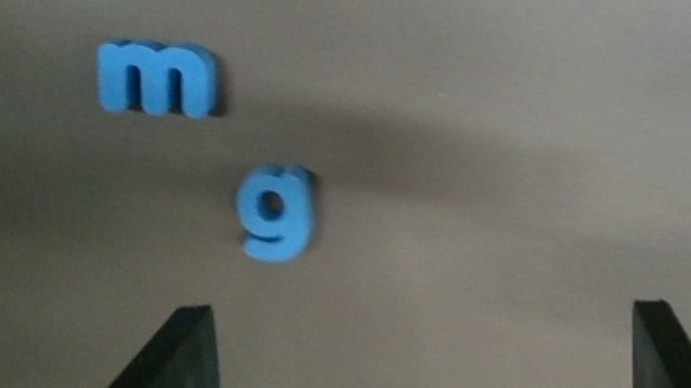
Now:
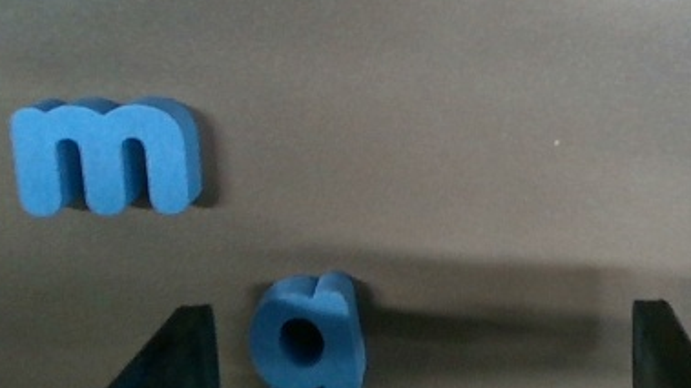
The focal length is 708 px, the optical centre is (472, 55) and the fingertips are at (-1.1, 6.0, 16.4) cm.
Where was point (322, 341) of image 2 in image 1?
[284, 206]
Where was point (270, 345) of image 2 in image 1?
[250, 206]
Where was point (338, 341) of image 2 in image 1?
[295, 208]
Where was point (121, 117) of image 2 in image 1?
[167, 54]
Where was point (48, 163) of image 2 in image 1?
[119, 79]
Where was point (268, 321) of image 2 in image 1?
[250, 191]
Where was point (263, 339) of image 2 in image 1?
[245, 202]
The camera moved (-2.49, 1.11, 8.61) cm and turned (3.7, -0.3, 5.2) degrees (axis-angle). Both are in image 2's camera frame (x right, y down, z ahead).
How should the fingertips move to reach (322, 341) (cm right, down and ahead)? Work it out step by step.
Same point in image 1: (284, 206)
Lens distortion: small
Without the rotation = (284, 206) rotated by (-3.7, 0.3, -5.2) degrees = (302, 271)
Shift in y = 271 - 341 = -70 px
Pixels from centre = 271 - 55 = 216 px
Depth = (focal length × move down - pixels from centre × move ahead) / shift = (708 × 1.11 - 216 × 8.61) / (-70) = (785.88 - 1859.76) / (-70) = -1073.88 / (-70) = 15.3 cm
Right of the camera = (x - centre x) × depth / focal length = (322 - 472) × 15.3 / 708 = -3.2 cm
Down from the camera = (y - centre y) × depth / focal length = (341 - 55) × 15.3 / 708 = 6.2 cm
Offset = (right, down, depth) - fingertips = (-3.2, 6.2, 15.3) - (-1.1, 6.0, 16.4) = (-2.1, 0.2, -1.1) cm
Between the fingers? maybe
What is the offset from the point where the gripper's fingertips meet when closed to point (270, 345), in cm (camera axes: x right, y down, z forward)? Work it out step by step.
Same point in image 1: (250, 206)
Lens distortion: small
Without the rotation = (250, 206) rotated by (-3.7, 0.3, -5.2) degrees = (267, 274)
Shift in y = 274 - 345 = -71 px
Pixels from centre = 274 - 55 = 219 px
Depth = (focal length × move down - pixels from centre × move ahead) / shift = (708 × 1.11 - 219 × 8.61) / (-71) = (785.88 - 1885.59) / (-71) = -1099.71 / (-71) = 15.5 cm
Right of the camera = (x - centre x) × depth / focal length = (270 - 472) × 15.5 / 708 = -4.4 cm
Down from the camera = (y - centre y) × depth / focal length = (345 - 55) × 15.5 / 708 = 6.3 cm
Offset = (right, down, depth) - fingertips = (-4.4, 6.3, 15.5) - (-1.1, 6.0, 16.4) = (-3.3, 0.3, -0.9) cm
Between the fingers? maybe
